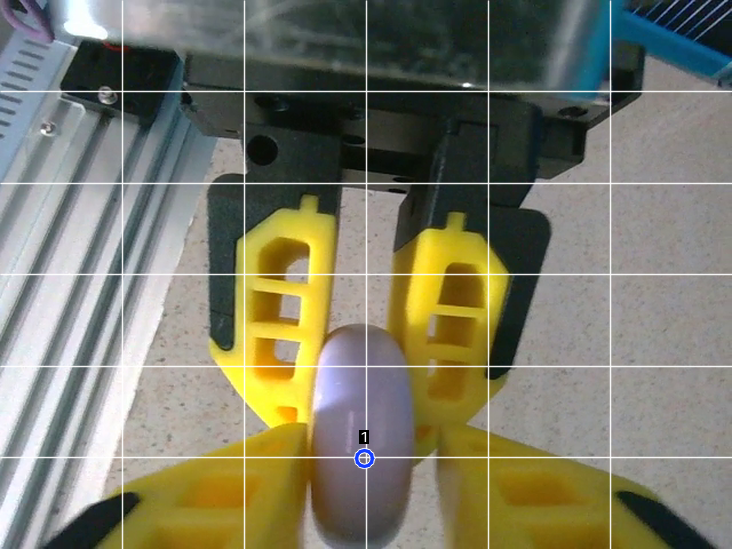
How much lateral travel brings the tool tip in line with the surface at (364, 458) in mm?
Left: 2mm
